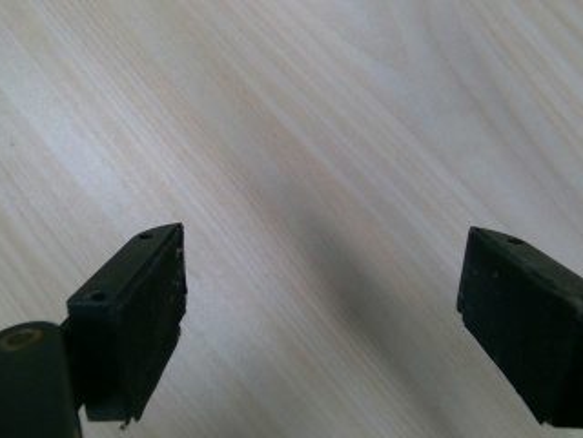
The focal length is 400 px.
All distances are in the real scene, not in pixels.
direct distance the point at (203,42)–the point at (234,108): 3 centimetres
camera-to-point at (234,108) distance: 16 centimetres
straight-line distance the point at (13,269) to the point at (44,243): 2 centimetres
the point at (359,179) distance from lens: 16 centimetres
